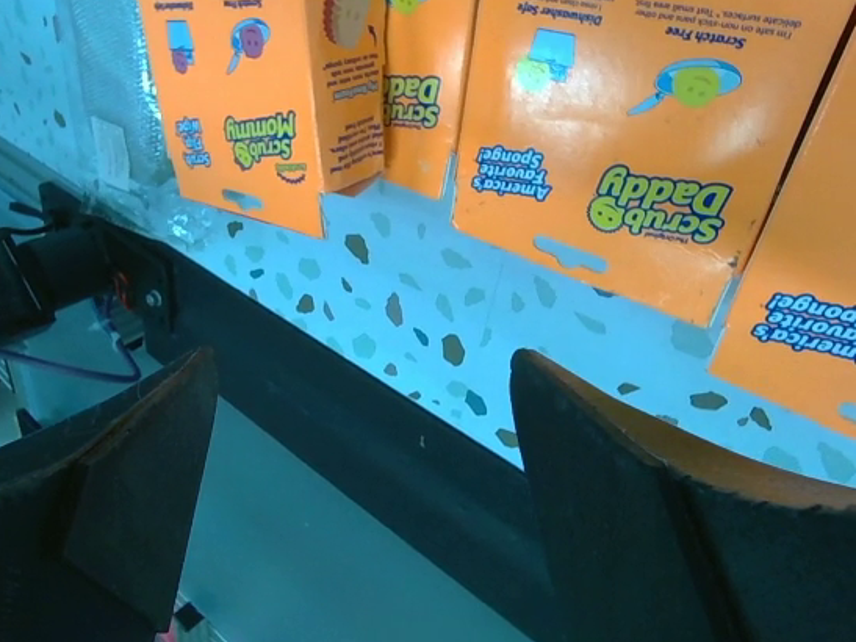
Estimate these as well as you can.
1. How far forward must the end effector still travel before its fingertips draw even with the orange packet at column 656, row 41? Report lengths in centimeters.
~8.5 centimeters.
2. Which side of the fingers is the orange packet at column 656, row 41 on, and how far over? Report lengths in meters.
0.085 meters to the right.
